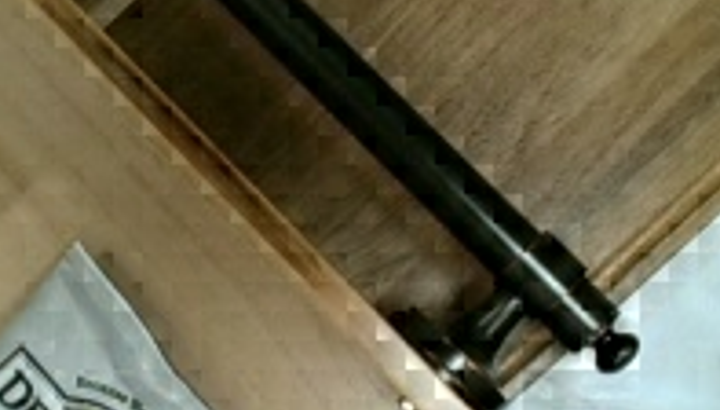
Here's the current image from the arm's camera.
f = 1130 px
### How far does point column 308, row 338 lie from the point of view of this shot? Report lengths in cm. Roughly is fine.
43 cm or so.

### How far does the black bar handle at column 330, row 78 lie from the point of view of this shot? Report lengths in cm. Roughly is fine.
38 cm or so.

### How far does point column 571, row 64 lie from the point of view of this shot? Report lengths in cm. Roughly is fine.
45 cm or so.

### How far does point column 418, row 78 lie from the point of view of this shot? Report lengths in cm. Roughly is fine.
45 cm or so.

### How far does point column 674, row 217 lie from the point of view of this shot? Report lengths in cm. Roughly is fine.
45 cm or so.

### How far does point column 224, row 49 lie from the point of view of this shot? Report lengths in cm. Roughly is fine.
46 cm or so.

